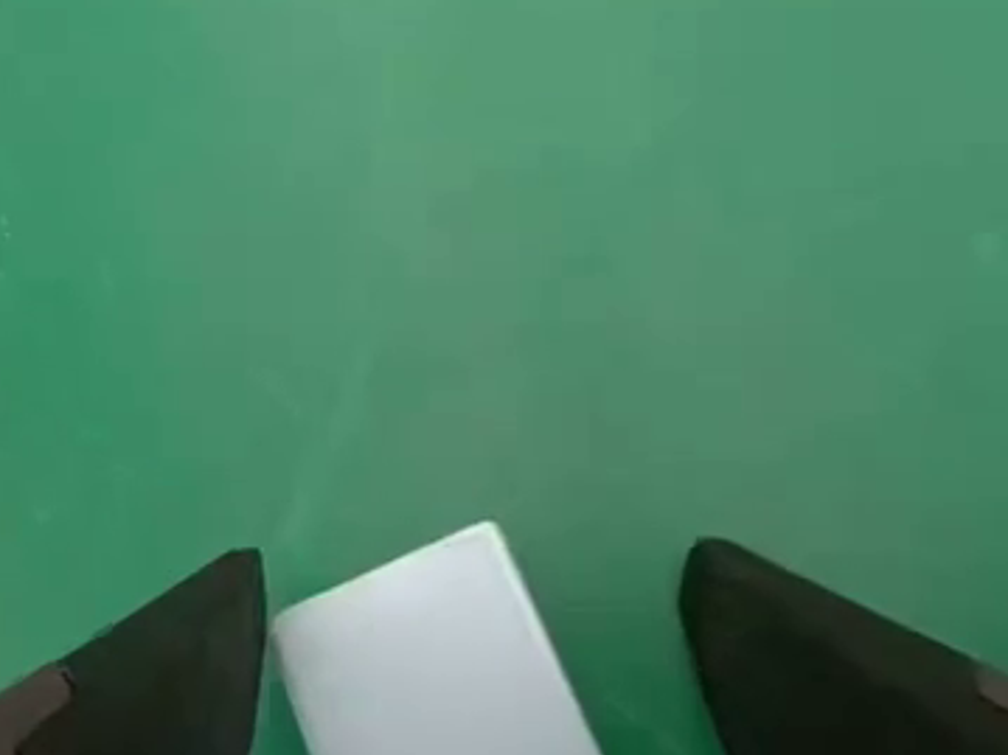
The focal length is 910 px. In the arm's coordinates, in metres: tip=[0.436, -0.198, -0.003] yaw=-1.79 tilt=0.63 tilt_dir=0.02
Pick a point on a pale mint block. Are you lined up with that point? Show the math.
Pale mint block: at (450, 745)
Spot straight below the gripper: (473, 583)
Error right in the image ≈ -0.002 m
Error up in the image ≈ -0.018 m
Image right, in the arm's axes = (cos(yaw), sin(yaw)) = (cos(-1.79), sin(-1.79)) = (-0.217, -0.976)
Image up, in the arm's axes = (-sin(yaw), cos(yaw)) = (0.976, -0.217)
Move = error right × image right + error up × image up = -0.002 × (-0.217, -0.976) + (-0.018) × (0.976, -0.217) = (-0.017, 0.006) m
New position = tip + move = (0.436, -0.198) + (-0.017, 0.006) = (0.419, -0.192) m
Length of the move = √((-0.017)² + 0.006²) = 0.018 m
Lined up (within 0.02 m)? 0.018 < 0.02, so yes
